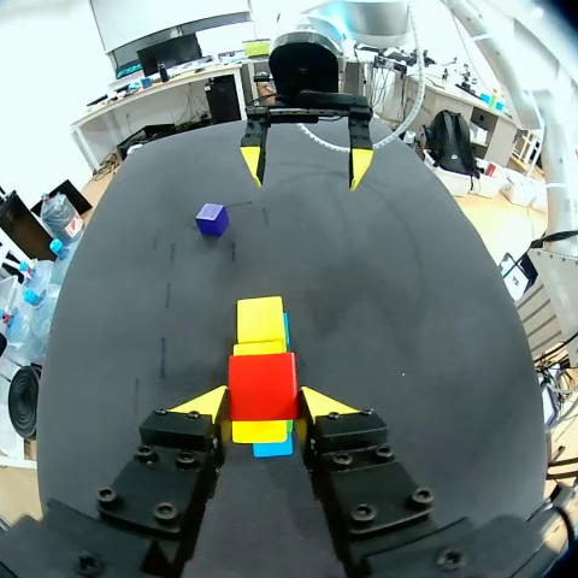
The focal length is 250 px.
**Question:** Is the yellow cubes too wide relative to a 2 cm gripper opening?
1. Yes 2. No
**Answer:** 1.

**Question:** Toward the yellow cubes near <260, 318>, how far does the red cube near <264, 385> need to go in each camera direction: left/right, up/down, forward/back?
1. left: 0.2 cm, down: 2.5 cm, forward: 5.8 cm 2. left: 0.2 cm, up: 2.5 cm, forward: 5.8 cm
**Answer:** 2.

